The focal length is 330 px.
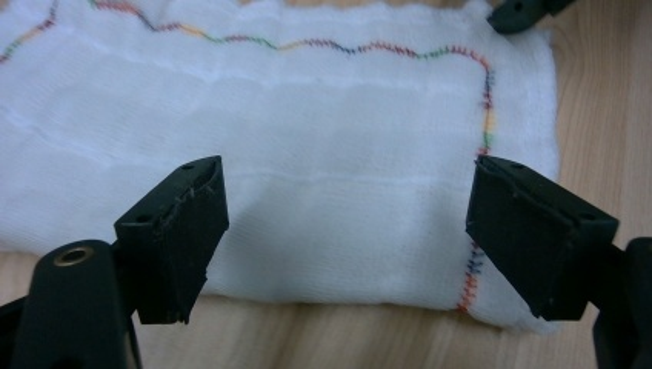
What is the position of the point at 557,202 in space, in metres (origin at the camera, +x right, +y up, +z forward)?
(0.049, -0.004, 0.070)

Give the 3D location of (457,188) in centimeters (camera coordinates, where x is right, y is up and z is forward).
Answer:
(4.4, -0.1, 11.3)

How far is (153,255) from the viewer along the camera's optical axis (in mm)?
65

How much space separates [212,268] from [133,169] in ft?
0.172

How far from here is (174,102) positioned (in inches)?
5.55

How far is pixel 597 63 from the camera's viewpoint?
15.6 cm

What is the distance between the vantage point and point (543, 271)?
0.235 feet

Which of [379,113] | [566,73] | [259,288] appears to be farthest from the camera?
[566,73]

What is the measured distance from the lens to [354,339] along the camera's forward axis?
10.8cm

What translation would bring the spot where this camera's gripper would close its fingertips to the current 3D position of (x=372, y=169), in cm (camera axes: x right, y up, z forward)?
(0.7, 0.7, 0.7)

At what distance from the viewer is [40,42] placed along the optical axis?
16.0 centimetres

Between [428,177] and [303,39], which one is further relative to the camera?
[303,39]

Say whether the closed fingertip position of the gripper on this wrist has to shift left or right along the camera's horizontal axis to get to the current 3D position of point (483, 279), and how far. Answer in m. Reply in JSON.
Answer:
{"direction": "right", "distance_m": 0.038}

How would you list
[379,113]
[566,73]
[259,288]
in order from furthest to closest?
[566,73] → [379,113] → [259,288]

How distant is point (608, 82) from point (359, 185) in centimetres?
13.2

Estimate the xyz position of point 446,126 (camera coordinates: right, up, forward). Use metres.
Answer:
(0.046, 0.022, 0.128)

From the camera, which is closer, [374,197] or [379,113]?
[374,197]

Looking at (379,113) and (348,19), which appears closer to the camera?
(379,113)

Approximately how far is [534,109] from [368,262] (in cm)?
9.5

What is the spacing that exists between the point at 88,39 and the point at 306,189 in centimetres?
13.8

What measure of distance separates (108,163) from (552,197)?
145 mm

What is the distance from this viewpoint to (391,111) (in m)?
0.134

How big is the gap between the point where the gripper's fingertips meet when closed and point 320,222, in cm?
1.6

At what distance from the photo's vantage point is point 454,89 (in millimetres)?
139

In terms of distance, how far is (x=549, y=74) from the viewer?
5.64 inches

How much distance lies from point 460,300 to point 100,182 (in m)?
0.134

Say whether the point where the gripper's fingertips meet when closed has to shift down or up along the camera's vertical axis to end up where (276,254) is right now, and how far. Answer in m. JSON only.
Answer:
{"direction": "down", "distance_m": 0.020}
